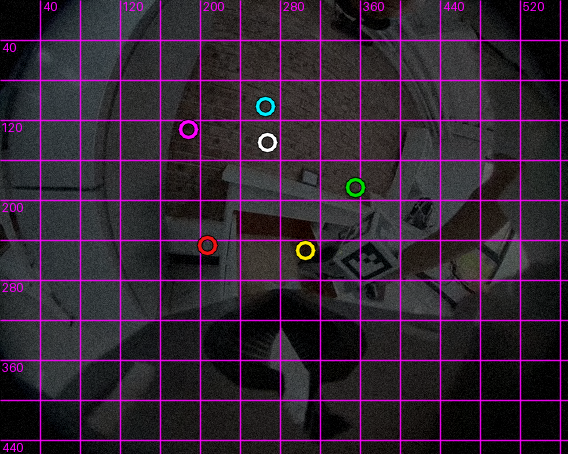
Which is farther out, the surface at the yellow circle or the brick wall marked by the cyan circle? The brick wall marked by the cyan circle
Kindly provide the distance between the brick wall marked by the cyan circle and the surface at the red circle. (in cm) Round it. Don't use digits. Ninety-eight centimetres
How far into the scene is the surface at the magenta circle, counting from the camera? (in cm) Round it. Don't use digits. Fifty-six centimetres
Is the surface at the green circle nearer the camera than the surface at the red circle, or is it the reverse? The surface at the red circle
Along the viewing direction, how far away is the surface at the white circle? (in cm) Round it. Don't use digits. Seventy-six centimetres
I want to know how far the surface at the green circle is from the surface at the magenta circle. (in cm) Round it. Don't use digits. One hundred forty-four centimetres
